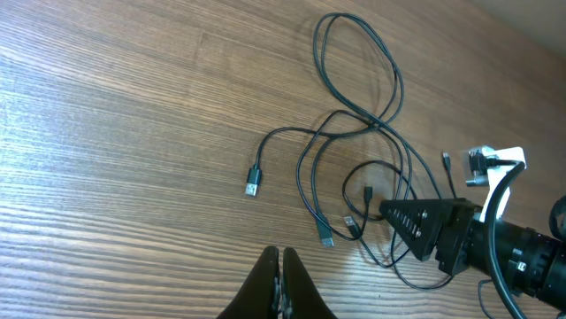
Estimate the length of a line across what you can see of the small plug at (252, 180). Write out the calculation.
Physical span ≈ 3.4 cm
Edges: (250, 195), (256, 165)
Apparent span = √((256 − 250)² + (195 − 165)²) = 31 px
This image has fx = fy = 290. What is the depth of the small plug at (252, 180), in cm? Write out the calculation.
Distance from the camera = focal length × physical span ÷ apparent span = 290 × 3.4 ÷ 31 = 31.8 cm
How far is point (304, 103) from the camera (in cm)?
37.2
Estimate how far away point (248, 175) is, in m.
0.321
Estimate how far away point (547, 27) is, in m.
0.625
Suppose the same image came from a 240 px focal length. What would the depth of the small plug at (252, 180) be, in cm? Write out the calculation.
Distance from the camera = focal length × physical span ÷ apparent span = 240 × 3.4 ÷ 31 = 26.3 cm
